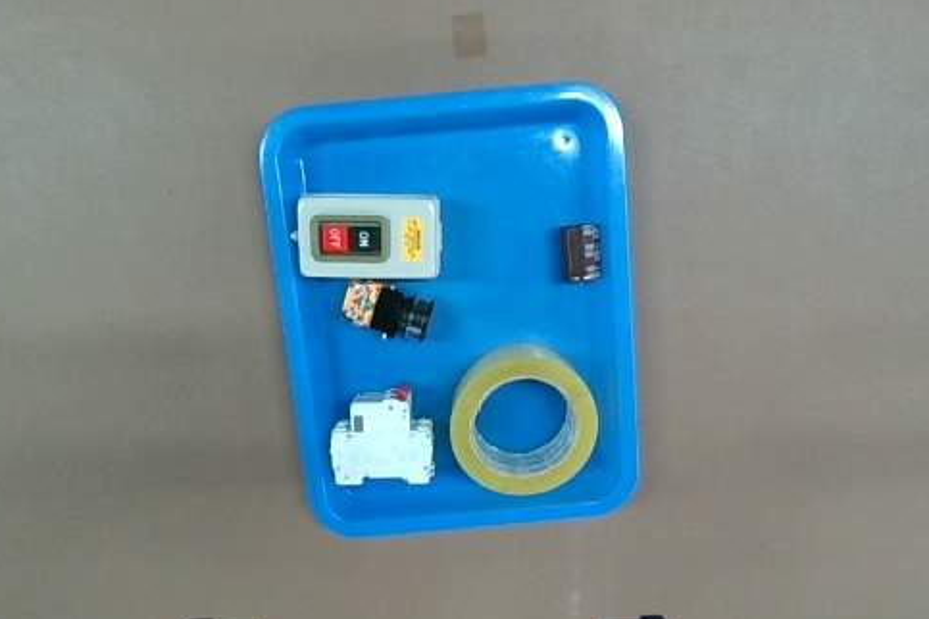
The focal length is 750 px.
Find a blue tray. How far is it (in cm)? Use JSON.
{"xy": [520, 162], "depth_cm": 56.7}
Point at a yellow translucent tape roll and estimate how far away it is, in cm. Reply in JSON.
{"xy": [508, 473], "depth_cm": 57.8}
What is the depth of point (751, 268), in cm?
58.7
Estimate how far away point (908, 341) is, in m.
0.602
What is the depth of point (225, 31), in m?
0.543
